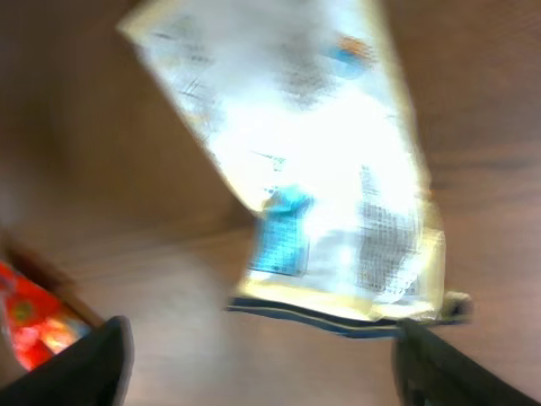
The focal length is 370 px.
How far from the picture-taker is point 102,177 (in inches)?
12.28

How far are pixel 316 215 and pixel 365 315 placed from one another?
0.242 feet

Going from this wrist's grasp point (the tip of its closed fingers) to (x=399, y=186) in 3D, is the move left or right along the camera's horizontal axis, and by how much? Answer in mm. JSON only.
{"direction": "right", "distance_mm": 76}

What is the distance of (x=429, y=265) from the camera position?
22.1 centimetres

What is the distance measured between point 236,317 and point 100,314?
0.612 ft

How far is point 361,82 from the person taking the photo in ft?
0.64

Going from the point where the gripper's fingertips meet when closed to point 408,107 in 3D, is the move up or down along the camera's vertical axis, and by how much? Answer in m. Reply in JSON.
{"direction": "up", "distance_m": 0.084}

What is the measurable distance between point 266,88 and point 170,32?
0.07 metres

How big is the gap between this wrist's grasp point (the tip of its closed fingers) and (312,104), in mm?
150

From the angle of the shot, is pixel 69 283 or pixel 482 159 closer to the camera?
pixel 482 159

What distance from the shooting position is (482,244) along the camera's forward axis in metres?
0.20

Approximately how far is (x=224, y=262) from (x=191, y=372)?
6.26 inches

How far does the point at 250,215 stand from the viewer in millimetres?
262

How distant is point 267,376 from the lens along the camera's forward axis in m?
0.33

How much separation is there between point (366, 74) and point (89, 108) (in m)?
0.22

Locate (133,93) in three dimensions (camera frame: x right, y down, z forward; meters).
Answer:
(-0.100, -0.080, 0.262)

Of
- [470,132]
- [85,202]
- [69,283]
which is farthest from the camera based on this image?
[69,283]

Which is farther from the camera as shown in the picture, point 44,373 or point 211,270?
point 211,270

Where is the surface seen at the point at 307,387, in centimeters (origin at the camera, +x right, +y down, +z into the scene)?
(3.1, 15.6, 30.9)

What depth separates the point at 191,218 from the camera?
0.940 feet

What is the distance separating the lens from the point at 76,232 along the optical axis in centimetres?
36.2

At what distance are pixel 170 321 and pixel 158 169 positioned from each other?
159 mm

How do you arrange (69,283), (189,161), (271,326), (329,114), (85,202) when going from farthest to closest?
(69,283) > (85,202) > (271,326) > (189,161) > (329,114)

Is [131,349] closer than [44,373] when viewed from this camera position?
No

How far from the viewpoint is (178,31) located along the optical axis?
0.737 feet

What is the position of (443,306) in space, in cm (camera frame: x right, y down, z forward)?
(10.6, 6.3, 22.7)

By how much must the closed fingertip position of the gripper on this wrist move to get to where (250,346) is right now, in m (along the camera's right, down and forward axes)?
(-0.015, 0.091, 0.224)
